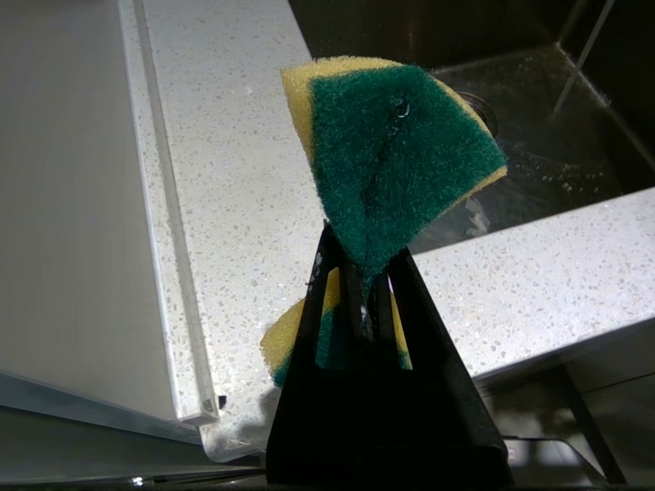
Operator: Calculate the distance from the point at <625, 367> to the point at <583, 171>. [inches]
Robot: 17 in
Operator: Give me the depth of the point at <625, 367>. [inches]
Robot: 32 in
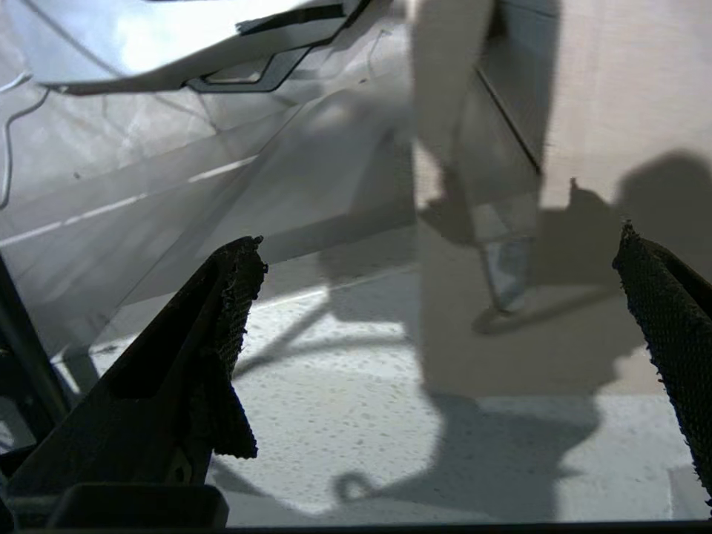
Operator: Calculate the distance from the point at <376, 354> to the point at <515, 384>. [inches]
Robot: 3 in
Operator: Give me the depth of the point at <285, 480>. [inches]
Robot: 12 in
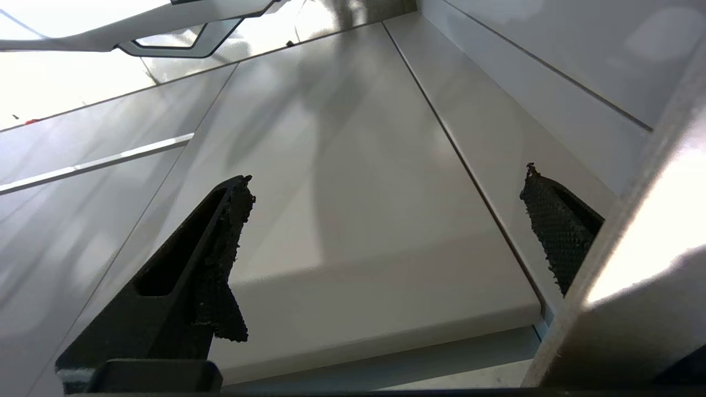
Operator: Calculate the distance from the point at <36, 29> to the point at <335, 200>. [inches]
Robot: 22 in
Operator: Give me the depth of the point at <396, 27>. [inches]
Robot: 26 in
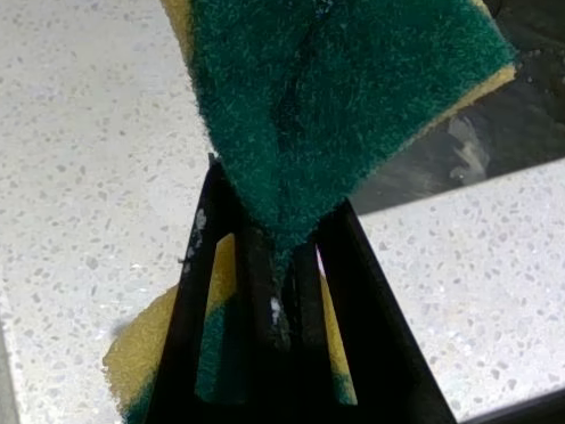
Operator: Calculate the distance from the point at <88, 206> to the point at <114, 102>. [inches]
Robot: 2 in
Operator: Give me the depth of the point at <107, 210>. [inches]
Robot: 13 in
